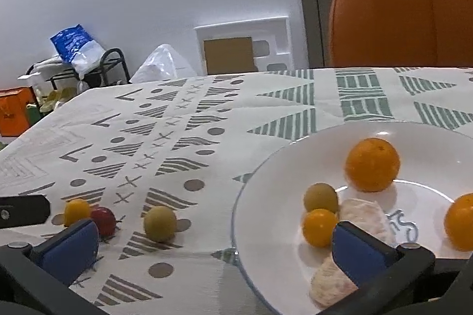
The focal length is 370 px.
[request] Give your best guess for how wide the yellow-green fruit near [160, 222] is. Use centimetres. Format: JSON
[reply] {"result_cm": 2.5}
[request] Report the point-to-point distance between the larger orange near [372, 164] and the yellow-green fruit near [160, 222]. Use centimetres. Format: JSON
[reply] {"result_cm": 16.3}
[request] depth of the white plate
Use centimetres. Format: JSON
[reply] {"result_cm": 24.3}
